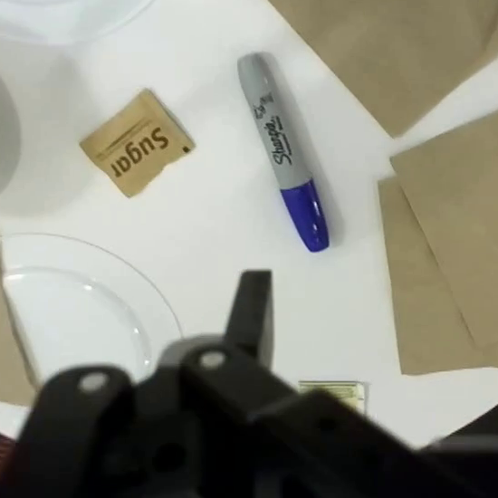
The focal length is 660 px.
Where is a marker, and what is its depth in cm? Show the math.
Position in the image: (293, 174)
Opposite edges: (249, 55), (320, 250)
Span in the image = √((320 − 249)² + (250 − 55)²) = 208 px
Physical span ≈ 13.6 cm
Distance from the camera = focal length × physical span ÷ span in the image = 660 × 13.6 ÷ 208 = 43.2 cm
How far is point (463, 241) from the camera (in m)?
0.456
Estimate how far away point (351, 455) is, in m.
0.085
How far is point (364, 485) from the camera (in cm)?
8.0
